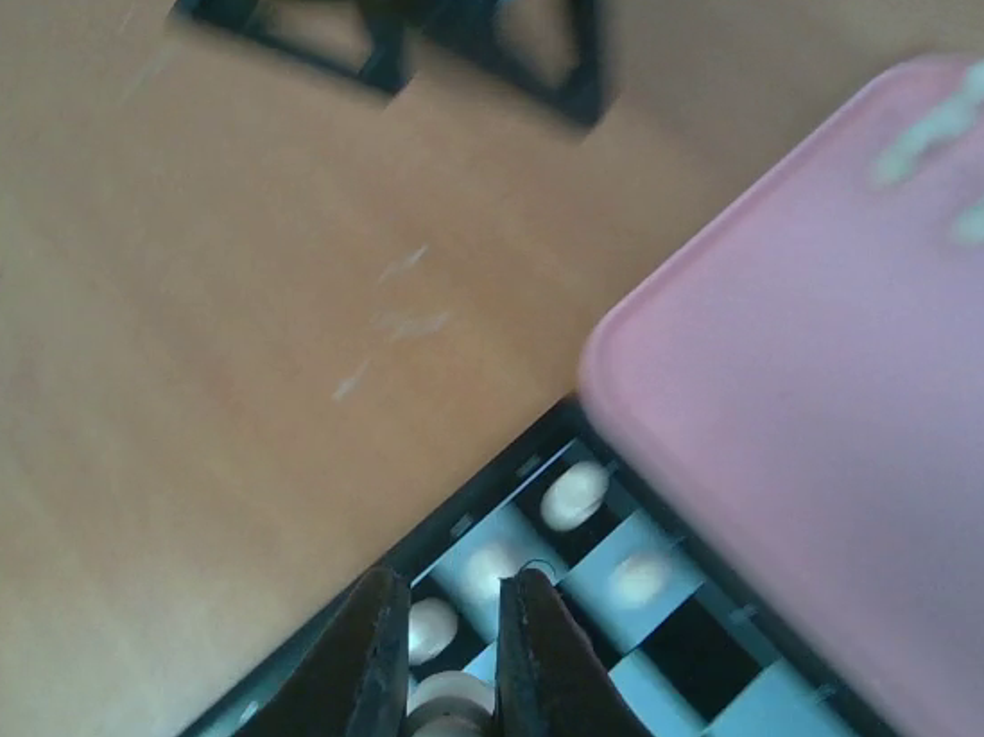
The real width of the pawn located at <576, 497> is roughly 17 millimeters.
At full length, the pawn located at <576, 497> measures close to 28 millimeters.
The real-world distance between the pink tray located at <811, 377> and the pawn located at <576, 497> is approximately 106 millimeters.
